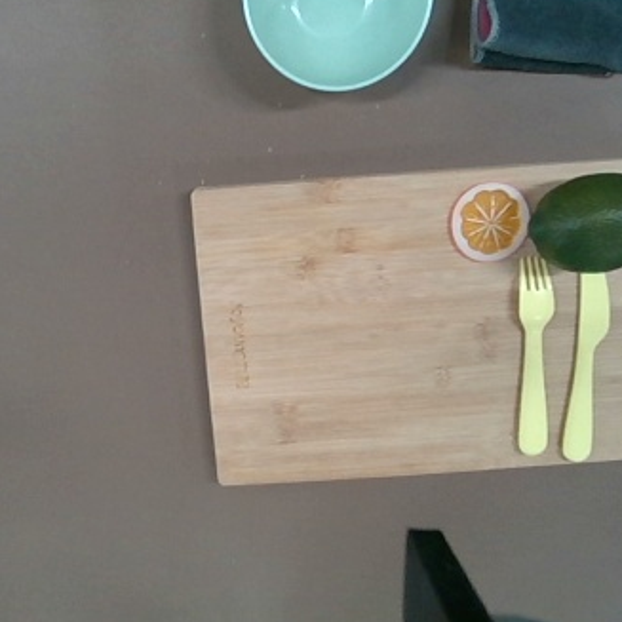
Is 33 cm more than the distance from the fingertips to the cutting board @ [411, 324]? Reply YES or NO.
NO

